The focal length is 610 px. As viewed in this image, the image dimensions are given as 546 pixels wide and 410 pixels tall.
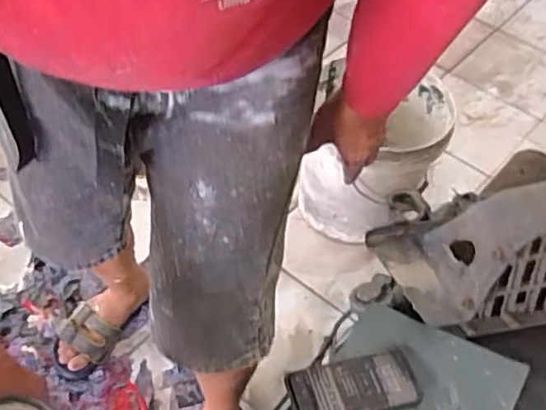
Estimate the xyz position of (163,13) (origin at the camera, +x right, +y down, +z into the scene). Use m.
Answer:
(-0.053, -0.090, 0.310)

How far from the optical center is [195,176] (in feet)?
1.93

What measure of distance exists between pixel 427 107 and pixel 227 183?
35.27 inches

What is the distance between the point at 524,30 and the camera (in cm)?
202.0

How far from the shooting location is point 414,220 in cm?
96.0

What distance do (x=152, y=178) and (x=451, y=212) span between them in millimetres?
490

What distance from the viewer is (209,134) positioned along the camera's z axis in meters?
0.56

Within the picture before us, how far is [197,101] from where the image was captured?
54.0cm

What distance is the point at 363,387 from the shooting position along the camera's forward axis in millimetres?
792

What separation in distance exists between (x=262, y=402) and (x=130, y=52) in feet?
3.06

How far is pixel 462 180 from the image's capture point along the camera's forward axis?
165.0cm

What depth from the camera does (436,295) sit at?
856mm

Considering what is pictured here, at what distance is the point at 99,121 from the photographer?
557 mm

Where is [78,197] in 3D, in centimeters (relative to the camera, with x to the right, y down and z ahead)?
(-23.3, -0.7, 73.0)

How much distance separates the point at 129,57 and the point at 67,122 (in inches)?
11.74

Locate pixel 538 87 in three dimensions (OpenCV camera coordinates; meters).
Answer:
(0.756, -0.323, 1.886)

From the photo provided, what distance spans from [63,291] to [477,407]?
2.787 feet
